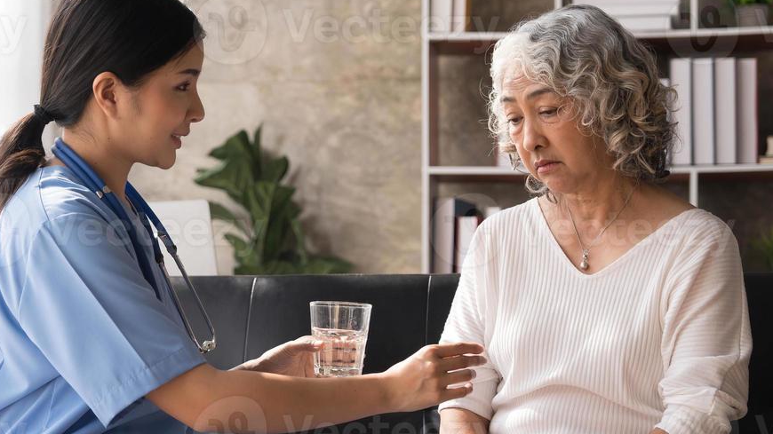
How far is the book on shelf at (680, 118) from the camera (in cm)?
366.0
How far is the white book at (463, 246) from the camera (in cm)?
378.1
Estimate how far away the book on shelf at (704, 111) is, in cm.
364.8
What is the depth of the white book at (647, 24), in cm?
368.4
